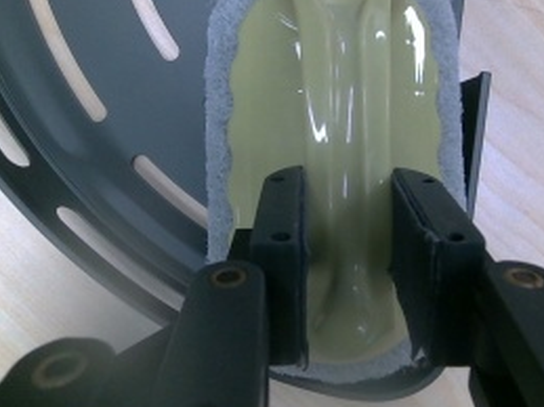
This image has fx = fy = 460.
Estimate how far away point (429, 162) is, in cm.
12.6
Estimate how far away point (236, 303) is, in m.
0.065
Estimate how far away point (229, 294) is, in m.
0.067
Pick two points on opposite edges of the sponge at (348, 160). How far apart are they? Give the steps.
True size ≈ 7.4 cm
Opposite edges: (209, 163), (461, 159)
Size in the image = √((461 - 209)² + (163 - 159)²) = 252 px
